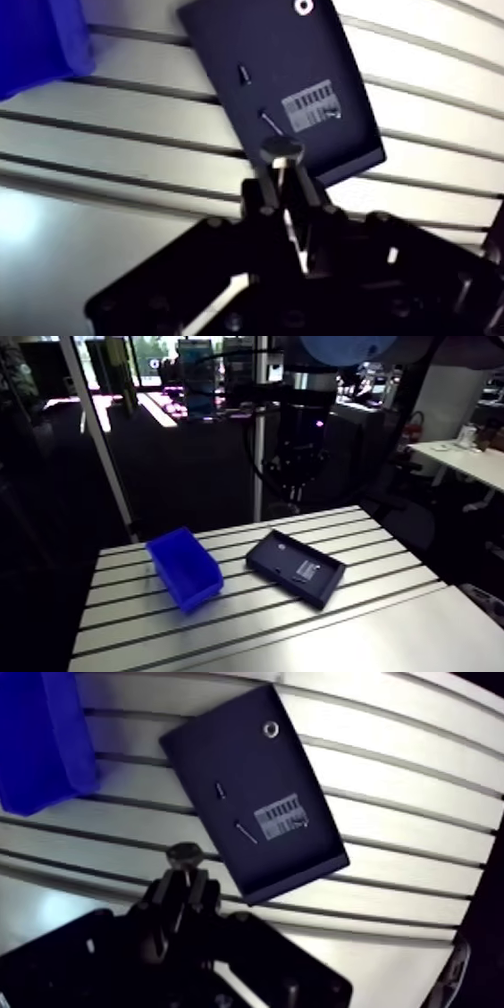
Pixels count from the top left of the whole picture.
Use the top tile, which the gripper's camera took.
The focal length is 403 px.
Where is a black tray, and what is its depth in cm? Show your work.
Location: (229, 37)
Edge pixels: (224, 109), (351, 53)
Apparent size = √((351 - 224)² + (109 - 53)²) = 139 px
Real size ≈ 12.9 cm
Distance = focal length · real size / apparent size = 403 · 12.9 / 139 = 37.4 cm
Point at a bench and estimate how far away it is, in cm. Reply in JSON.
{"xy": [457, 78], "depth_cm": 36.3}
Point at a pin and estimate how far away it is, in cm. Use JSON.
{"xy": [270, 121], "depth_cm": 37.4}
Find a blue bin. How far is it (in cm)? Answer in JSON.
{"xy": [9, 17], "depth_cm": 34.7}
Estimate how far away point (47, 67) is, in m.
0.348
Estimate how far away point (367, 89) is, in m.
0.372
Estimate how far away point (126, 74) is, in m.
0.371
